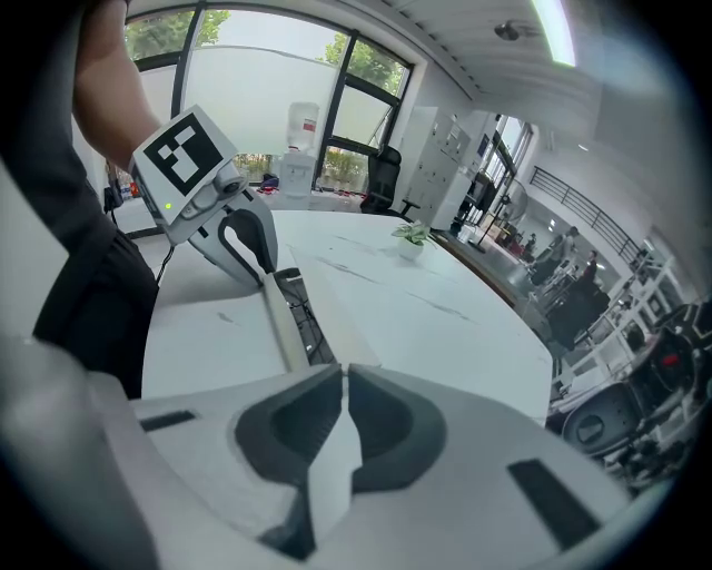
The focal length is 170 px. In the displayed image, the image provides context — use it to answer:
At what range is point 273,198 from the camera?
1.421 meters

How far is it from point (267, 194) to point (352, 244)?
1.470 metres

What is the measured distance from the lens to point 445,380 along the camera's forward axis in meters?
0.171

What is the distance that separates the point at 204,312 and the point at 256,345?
0.264 feet

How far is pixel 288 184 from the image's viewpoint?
1.445 m

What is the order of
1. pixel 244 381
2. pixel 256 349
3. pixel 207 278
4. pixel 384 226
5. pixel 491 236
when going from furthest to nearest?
pixel 491 236, pixel 384 226, pixel 207 278, pixel 256 349, pixel 244 381

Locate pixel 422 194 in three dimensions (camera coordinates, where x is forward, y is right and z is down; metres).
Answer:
(2.055, 1.051, -1.252)

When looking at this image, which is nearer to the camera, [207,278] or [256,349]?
[256,349]

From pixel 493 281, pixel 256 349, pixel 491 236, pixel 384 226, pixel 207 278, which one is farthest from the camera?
pixel 491 236

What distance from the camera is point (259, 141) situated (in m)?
1.489

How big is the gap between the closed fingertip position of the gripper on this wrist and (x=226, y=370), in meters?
0.110

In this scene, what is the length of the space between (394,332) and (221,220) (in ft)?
0.804

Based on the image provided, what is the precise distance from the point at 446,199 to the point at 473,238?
144.0cm

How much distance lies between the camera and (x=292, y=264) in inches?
10.33

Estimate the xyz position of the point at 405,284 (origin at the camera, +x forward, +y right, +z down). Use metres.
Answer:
(0.299, 0.108, 0.001)

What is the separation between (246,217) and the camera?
18.3 cm

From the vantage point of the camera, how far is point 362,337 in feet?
0.622

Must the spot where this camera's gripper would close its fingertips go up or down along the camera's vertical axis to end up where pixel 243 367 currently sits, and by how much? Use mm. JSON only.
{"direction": "down", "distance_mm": 26}

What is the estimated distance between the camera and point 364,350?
0.165m

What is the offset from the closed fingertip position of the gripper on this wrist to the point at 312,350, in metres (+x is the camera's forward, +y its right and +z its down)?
(0.053, -0.028, 0.013)

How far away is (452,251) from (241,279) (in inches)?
114.29

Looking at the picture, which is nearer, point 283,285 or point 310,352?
point 310,352

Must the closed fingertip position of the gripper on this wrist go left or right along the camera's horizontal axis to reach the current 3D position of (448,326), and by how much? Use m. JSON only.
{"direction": "right", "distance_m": 0.173}

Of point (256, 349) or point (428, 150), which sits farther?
point (428, 150)

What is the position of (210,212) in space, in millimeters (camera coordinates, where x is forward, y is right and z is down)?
(134, -138, -73)

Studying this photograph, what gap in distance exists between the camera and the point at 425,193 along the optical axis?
2.065 metres

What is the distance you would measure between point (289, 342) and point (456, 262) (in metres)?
0.512
